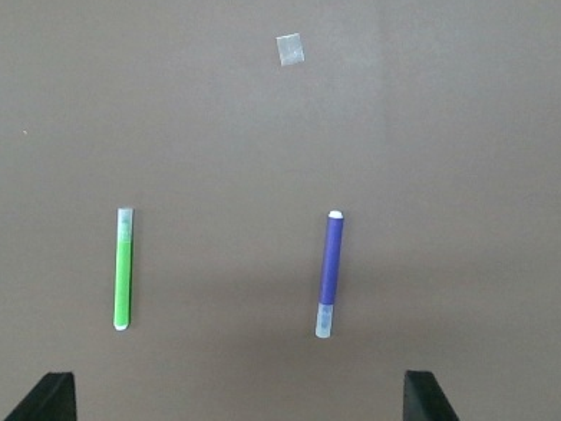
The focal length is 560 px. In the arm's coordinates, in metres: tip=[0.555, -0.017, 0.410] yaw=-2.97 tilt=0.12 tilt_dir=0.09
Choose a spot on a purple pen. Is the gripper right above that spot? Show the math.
Purple pen: at (336, 219)
Going straight down, the gripper lands at: (313, 202)
Gap right in the image ~ 0.022 m
Gap up in the image ~ -0.017 m
Image right, in the arm's axes = (cos(yaw), sin(yaw)) = (cos(-2.97), sin(-2.97)) = (-0.985, -0.171)
Image up, in the arm's axes = (-sin(yaw), cos(yaw)) = (0.171, -0.985)
Move = gap right * image right + gap up * image up = 0.022 * (-0.985, -0.171) + (-0.017) * (0.171, -0.985) = (-0.025, 0.013) m
New position = tip + move = (0.555, -0.017) + (-0.025, 0.013) = (0.530, -0.004) m
Distance to move = sqrt((-0.025)**2 + 0.013**2) = 0.028 m
Lined up (within 0.02 m)? 0.028 >= 0.02, so no
